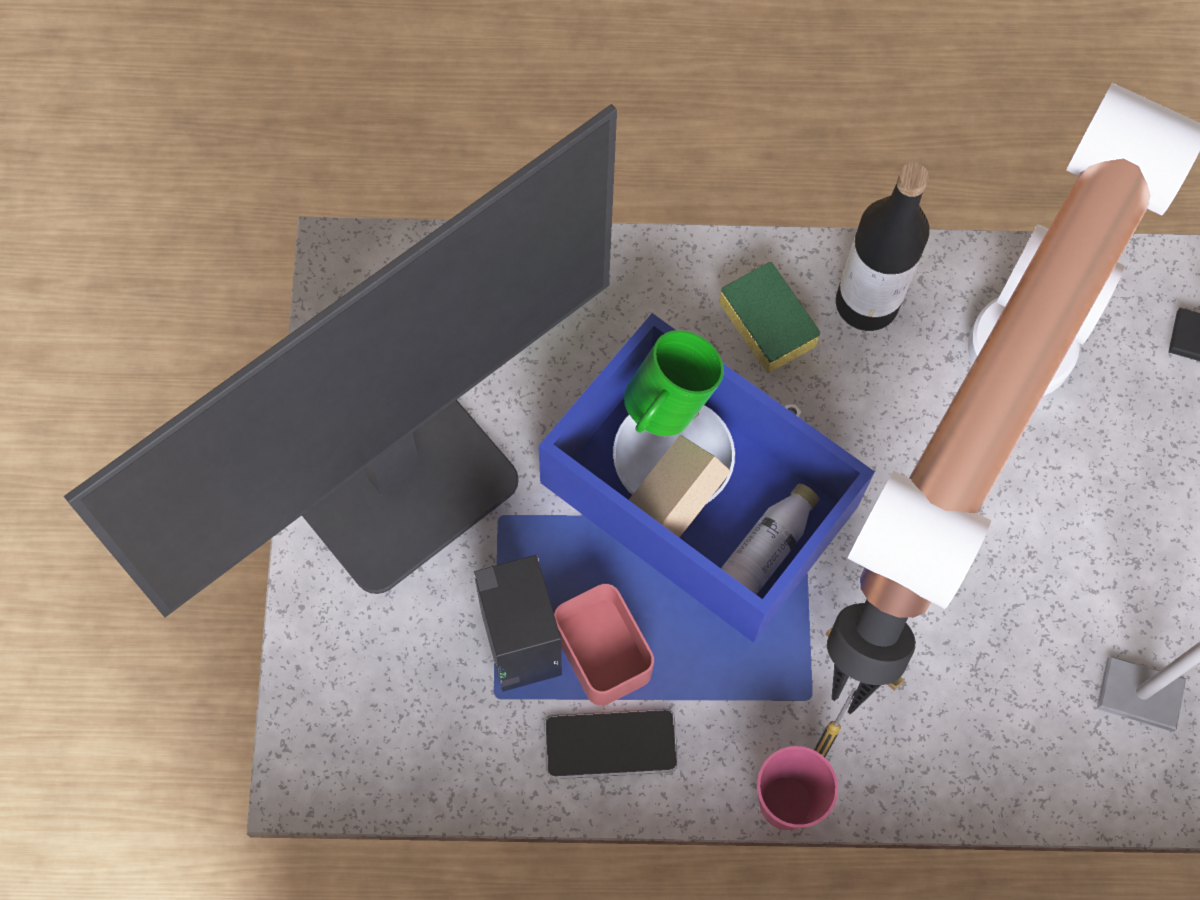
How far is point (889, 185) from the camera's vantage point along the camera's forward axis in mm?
2866

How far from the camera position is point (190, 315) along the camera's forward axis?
276.5 cm

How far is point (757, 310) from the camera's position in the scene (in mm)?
2021

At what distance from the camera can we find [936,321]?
2.06 m

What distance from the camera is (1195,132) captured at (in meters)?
1.66

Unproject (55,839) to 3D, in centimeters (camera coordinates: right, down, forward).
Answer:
(-77.2, 55.2, 247.8)

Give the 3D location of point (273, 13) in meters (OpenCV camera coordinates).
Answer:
(-0.553, -0.740, 2.964)

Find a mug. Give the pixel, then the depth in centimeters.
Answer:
[665,398], 182.2 centimeters

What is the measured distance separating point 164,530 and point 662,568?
57.1 centimetres

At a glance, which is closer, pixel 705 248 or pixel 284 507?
pixel 284 507

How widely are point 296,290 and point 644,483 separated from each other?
1.615 ft

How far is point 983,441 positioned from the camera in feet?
5.34

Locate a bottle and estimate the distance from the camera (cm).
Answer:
(771,539), 191.0 cm

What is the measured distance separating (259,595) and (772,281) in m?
1.00

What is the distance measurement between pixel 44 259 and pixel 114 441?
341 mm

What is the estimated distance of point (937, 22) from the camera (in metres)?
2.98

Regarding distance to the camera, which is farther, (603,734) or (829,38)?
(829,38)

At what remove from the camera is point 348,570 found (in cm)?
193.5

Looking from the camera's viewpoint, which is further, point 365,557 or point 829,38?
point 829,38
